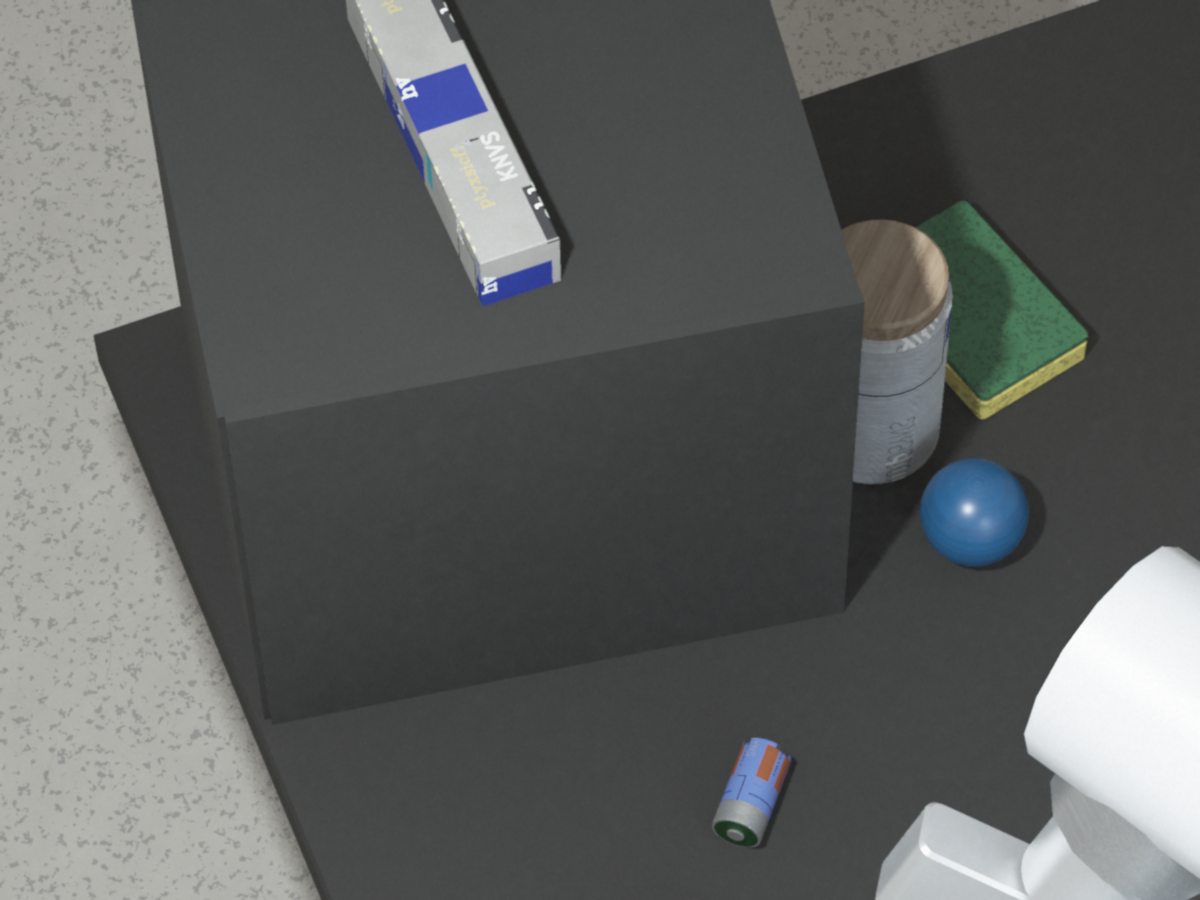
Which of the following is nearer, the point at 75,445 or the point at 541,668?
the point at 541,668

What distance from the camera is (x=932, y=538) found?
2.266m

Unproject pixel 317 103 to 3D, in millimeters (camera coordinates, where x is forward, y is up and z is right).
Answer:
(2107, 168, -137)

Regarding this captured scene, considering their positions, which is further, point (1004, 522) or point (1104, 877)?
point (1004, 522)

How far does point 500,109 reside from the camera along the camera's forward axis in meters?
2.104

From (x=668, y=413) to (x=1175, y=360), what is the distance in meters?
0.397

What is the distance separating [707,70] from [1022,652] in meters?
0.366

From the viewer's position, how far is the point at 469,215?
6.646 ft

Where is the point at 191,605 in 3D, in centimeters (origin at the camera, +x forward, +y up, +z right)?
(298.7, -10.7, -28.1)

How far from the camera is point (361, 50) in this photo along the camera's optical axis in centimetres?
212.5

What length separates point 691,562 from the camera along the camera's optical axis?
7.220 feet

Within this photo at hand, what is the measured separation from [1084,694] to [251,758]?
3.906ft

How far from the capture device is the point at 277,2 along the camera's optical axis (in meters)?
2.142

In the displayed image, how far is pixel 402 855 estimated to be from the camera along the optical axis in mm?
2202

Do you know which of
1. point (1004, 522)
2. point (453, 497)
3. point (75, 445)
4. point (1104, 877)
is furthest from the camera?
point (75, 445)

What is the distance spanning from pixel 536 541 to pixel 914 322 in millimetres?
225

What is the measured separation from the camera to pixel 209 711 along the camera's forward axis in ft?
9.648

